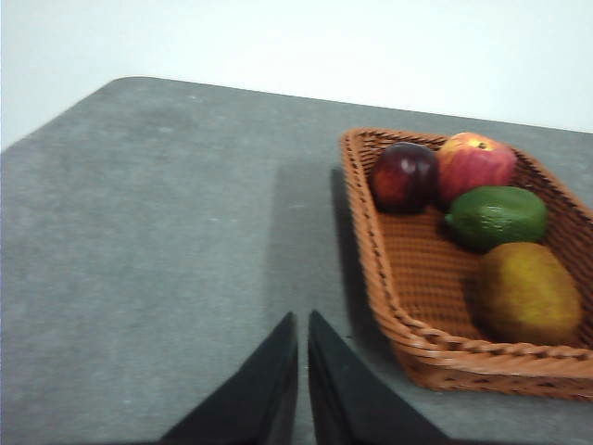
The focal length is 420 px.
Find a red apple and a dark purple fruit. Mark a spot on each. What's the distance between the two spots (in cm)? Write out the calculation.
Red apple: at (474, 162), depth ~ 37.2 cm
Dark purple fruit: at (404, 175), depth ~ 36.9 cm
Offset in the image plane ~ 6.4 cm
Depth offset = 37.2 - 36.9 = 0.3 cm
Total distance = sqrt(offset in the image plane**2 + depth offset**2) = sqrt(6.4**2 + 0.3**2) = 6.4 cm
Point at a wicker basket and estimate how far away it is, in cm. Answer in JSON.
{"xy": [408, 278], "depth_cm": 31.8}
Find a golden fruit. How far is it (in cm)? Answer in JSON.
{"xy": [526, 293], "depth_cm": 24.9}
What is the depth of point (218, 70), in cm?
68.7
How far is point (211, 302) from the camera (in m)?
0.284
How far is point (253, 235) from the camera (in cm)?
35.4
